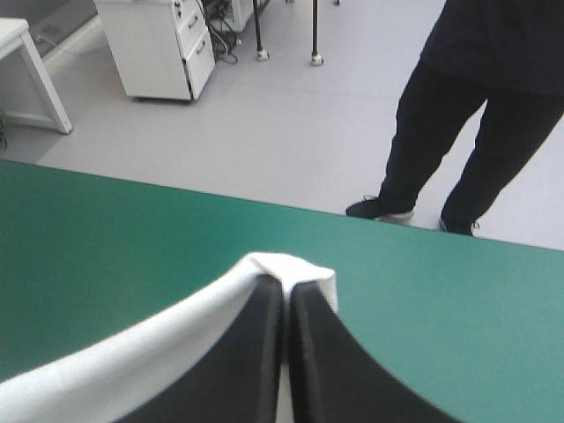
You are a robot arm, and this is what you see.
[request] Is the spot at (x=39, y=358) at a shallower depth than the spot at (x=166, y=191)? True or false?
[reply] true
[request] How far off is the spot at (x=211, y=109) from the spot at (x=39, y=358) in m? Just the number.
[reply] 1.93
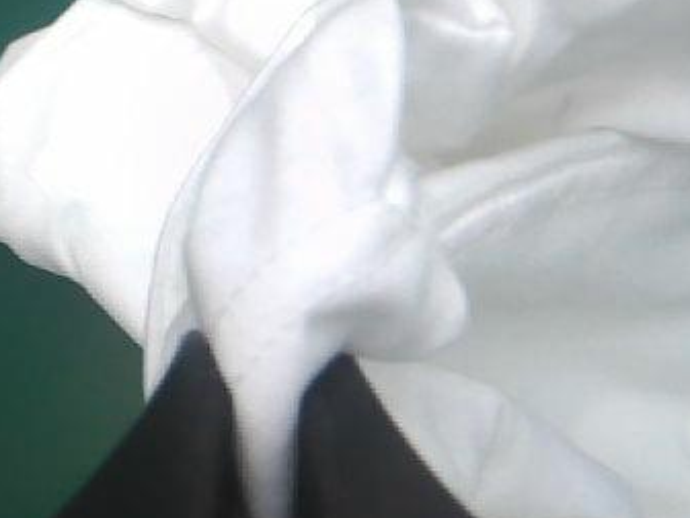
[request] Is the spot at (x=315, y=440) at a shallower depth than the spot at (x=118, y=126)? True or false?
[reply] true
[request] How far off is the spot at (x=79, y=290) from the spot at (x=270, y=504) in m? Just the number.
[reply] 0.32
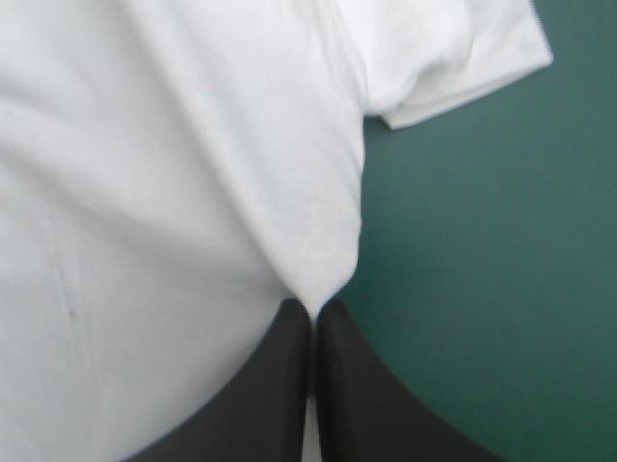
[request] How far off is the spot at (x=464, y=149) from the spot at (x=562, y=390) in m? Just the number.
[reply] 0.12
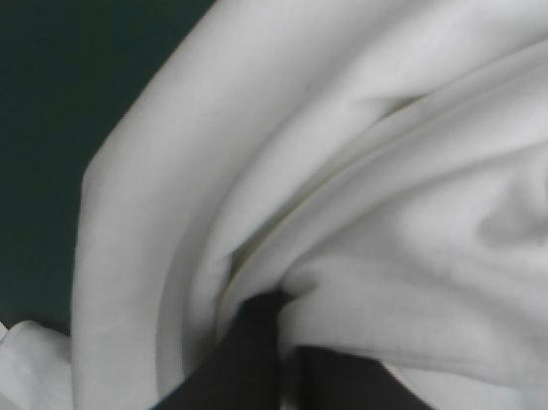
[request] How far off is the spot at (x=400, y=393) from the spot at (x=332, y=245) in m? Just the number.
[reply] 0.03
